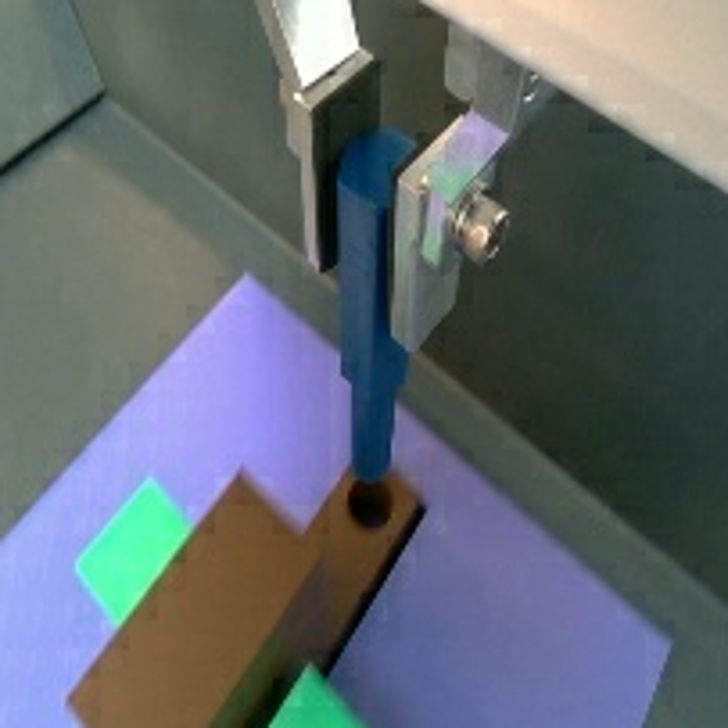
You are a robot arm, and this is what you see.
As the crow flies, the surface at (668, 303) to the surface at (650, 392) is 35mm.
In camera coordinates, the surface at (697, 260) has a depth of 232mm.
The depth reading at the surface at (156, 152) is 416mm.
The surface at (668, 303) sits 245mm from the camera.
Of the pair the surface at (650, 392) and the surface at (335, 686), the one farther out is the surface at (650, 392).
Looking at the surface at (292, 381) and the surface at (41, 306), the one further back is the surface at (41, 306).
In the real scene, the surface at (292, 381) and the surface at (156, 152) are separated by 231mm, point to point.
